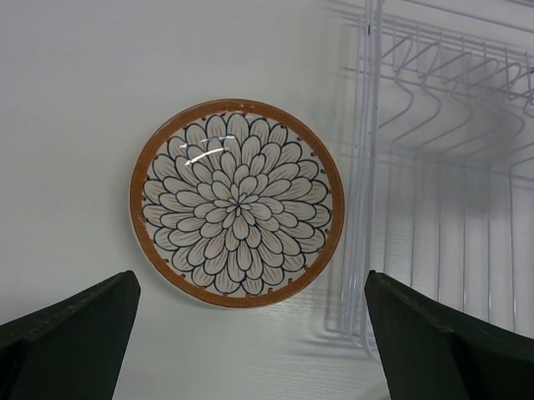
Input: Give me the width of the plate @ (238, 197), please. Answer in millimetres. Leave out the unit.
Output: 204
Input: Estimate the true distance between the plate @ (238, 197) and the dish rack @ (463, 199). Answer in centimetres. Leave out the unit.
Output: 26.5
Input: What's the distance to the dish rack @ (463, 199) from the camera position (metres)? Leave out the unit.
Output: 0.448
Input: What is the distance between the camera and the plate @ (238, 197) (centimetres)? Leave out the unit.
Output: 39.2
